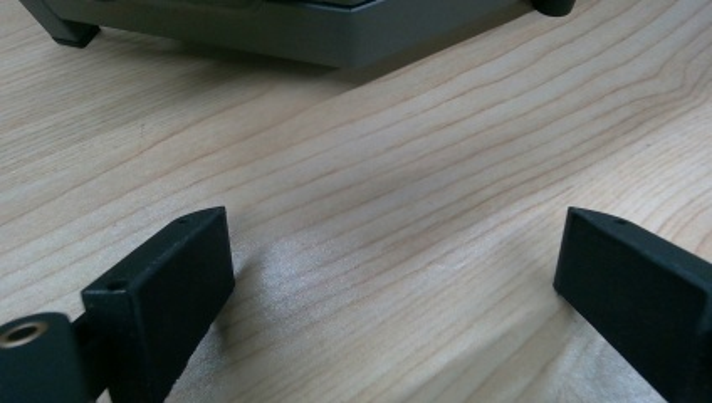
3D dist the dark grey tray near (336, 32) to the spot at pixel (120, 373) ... 143 mm
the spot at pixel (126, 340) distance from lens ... 65 mm
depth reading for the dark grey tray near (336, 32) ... 158 mm
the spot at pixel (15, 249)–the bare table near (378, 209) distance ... 148 mm
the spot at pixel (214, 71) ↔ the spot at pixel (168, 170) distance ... 64 mm
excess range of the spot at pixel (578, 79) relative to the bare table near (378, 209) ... 36 mm
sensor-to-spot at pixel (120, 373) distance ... 67 mm
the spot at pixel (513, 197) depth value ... 157 mm
